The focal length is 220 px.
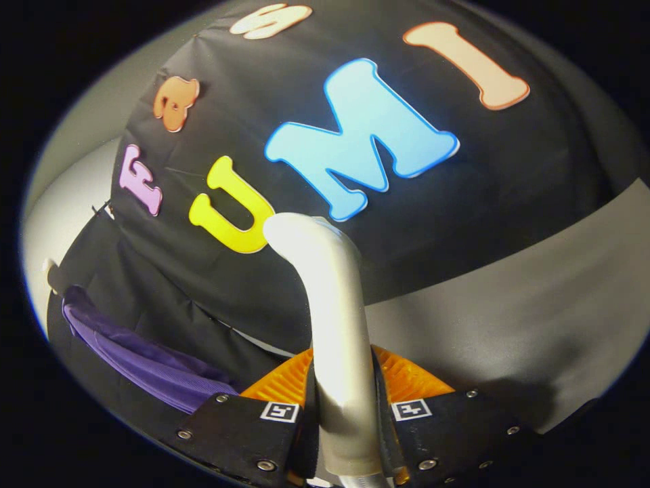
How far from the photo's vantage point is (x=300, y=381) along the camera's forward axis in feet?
0.297

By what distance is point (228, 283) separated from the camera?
2.690 feet

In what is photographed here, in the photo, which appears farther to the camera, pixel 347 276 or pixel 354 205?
pixel 354 205

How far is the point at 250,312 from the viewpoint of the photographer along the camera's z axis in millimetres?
847

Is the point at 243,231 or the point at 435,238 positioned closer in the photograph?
the point at 435,238

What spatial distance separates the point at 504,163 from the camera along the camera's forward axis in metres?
0.315

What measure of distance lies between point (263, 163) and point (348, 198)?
23.8cm

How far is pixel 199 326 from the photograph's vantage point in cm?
91.0

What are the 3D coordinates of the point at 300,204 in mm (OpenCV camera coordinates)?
(-65, -117, 563)

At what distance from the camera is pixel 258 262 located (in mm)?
736

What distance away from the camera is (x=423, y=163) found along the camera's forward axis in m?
0.393

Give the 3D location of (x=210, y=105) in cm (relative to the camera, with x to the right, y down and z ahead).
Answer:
(-31.7, -42.8, 42.3)

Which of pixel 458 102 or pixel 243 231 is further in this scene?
pixel 243 231

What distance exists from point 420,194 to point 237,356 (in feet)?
3.782

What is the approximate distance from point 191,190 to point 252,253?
12.97 inches

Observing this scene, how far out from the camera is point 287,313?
804mm

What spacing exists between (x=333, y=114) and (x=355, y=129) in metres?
0.059

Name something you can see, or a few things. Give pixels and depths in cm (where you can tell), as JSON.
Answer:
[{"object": "garment steamer", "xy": [330, 318], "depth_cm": 11.5}, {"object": "pale grey wall", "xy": [73, 202]}, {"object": "dark garment", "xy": [107, 270]}]
